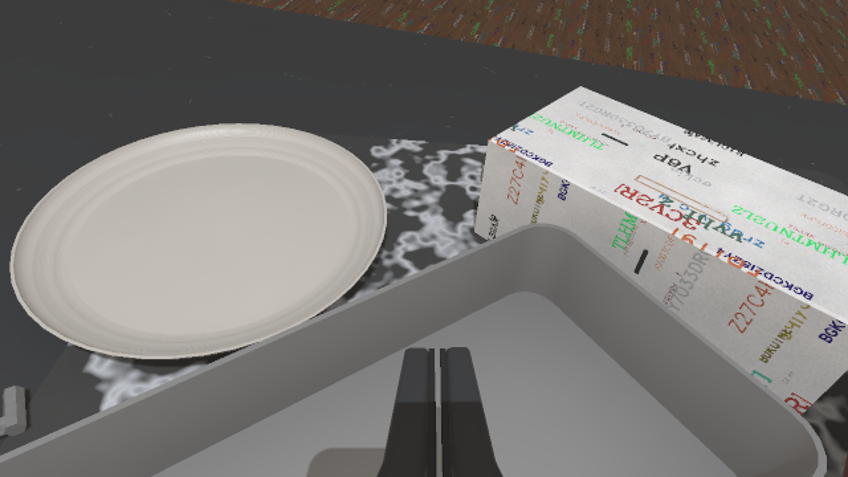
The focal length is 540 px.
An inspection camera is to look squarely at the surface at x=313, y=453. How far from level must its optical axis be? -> 90 degrees
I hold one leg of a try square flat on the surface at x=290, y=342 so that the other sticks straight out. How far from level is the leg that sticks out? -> 1 degree
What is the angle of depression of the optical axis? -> 42 degrees
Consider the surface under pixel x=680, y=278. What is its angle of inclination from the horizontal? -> 90 degrees
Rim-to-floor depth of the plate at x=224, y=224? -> 0.8 cm
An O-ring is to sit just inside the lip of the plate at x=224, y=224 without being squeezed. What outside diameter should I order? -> 13.6 cm
